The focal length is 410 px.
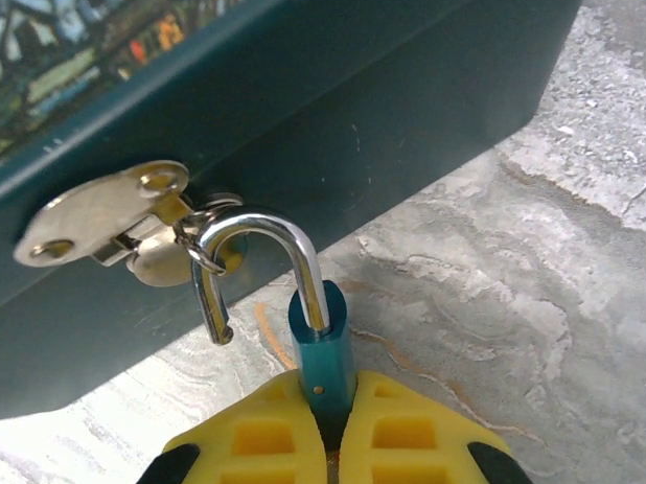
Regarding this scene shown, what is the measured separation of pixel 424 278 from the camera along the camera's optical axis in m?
0.101

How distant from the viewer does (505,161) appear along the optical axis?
0.337 ft

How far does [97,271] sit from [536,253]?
3.64 inches

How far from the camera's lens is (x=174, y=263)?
71 millimetres

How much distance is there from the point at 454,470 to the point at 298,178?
0.171 ft

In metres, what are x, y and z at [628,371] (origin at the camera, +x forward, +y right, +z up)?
(0.085, 0.065, -0.027)

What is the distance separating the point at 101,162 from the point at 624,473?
109 mm

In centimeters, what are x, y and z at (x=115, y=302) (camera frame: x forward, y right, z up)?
(8.0, -4.1, -1.2)

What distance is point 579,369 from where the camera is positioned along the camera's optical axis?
87mm

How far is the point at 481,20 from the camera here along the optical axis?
0.061 metres

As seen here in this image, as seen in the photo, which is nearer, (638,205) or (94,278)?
(94,278)

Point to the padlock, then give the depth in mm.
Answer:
[318,343], 71 mm

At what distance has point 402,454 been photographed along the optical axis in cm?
6.0

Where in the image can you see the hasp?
(96, 210)

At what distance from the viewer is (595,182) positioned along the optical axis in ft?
0.315

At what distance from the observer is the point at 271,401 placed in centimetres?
7.8

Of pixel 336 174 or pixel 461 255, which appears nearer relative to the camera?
pixel 336 174

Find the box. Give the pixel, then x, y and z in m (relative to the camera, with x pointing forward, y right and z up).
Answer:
(410, 87), at (0.067, 0.014, 0.026)

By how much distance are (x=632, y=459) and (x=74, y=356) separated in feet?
0.397

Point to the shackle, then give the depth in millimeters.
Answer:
(266, 231), 65 millimeters

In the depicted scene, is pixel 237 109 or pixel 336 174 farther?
pixel 336 174
